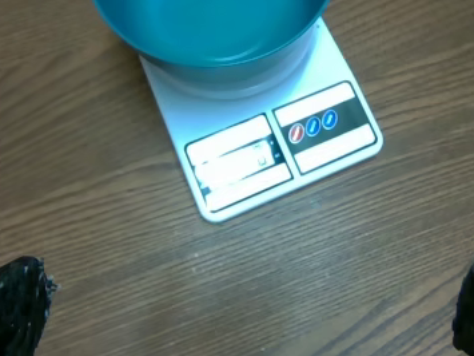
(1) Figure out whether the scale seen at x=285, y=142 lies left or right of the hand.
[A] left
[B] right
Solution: [B]
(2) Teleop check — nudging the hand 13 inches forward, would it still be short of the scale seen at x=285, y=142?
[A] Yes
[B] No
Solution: [B]
